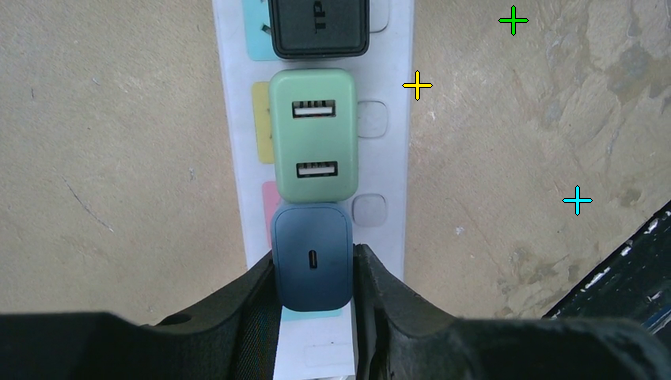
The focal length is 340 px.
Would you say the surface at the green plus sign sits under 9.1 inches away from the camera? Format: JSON {"estimate": true}
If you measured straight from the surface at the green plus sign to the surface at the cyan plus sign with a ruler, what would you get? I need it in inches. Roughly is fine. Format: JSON {"estimate_in": 4}
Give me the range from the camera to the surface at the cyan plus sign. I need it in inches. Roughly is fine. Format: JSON {"estimate_in": 8}
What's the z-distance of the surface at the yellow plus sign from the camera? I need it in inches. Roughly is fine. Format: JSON {"estimate_in": 7}
